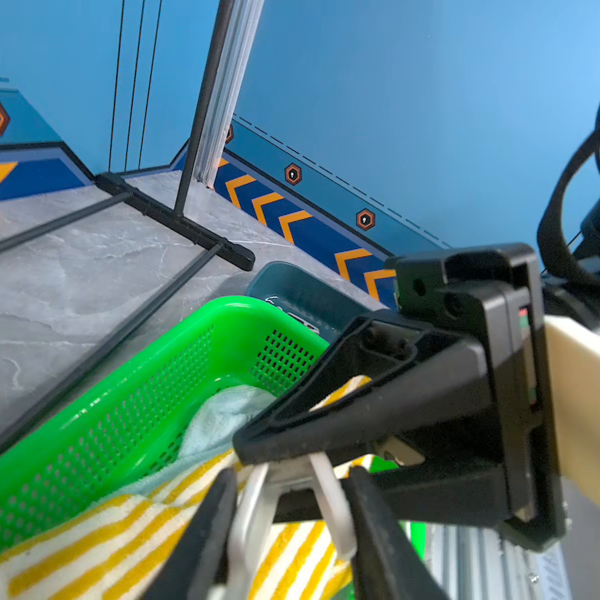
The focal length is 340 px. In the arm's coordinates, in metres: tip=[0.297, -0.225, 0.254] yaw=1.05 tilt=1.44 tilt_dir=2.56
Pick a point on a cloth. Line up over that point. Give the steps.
Cloth: at (100, 557)
Where the gripper would land: (282, 502)
Offset right in the image ≈ -0.053 m
Offset up in the image ≈ 0.030 m (as if seen from straight overhead; perspective puts the point's pixel below the landing spot)
Image right, in the arm's axes = (cos(yaw), sin(yaw)) = (cos(1.05), sin(1.05)) = (0.498, 0.867)
Image up, in the arm's axes = (-sin(yaw), cos(yaw)) = (-0.867, 0.498)
Move = offset right * image right + offset up * image up = -0.053 * (0.498, 0.867) + 0.030 * (-0.867, 0.498) = (-0.052, -0.031) m
Goal = tip + move = (0.297, -0.225) + (-0.052, -0.031) = (0.245, -0.256) m
Length of the move = sqrt((-0.052)^2 + (-0.031)^2) = 0.061 m
Already lined up (within 0.02 m)? 0.061 >= 0.02, so no
